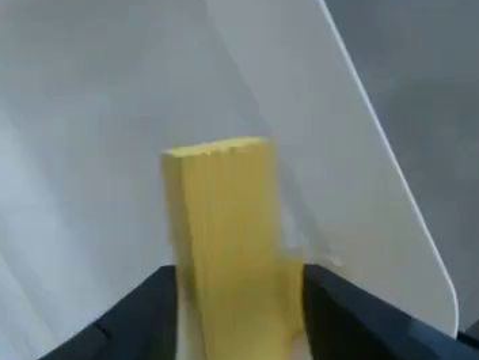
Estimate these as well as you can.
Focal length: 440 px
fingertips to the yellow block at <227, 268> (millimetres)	9
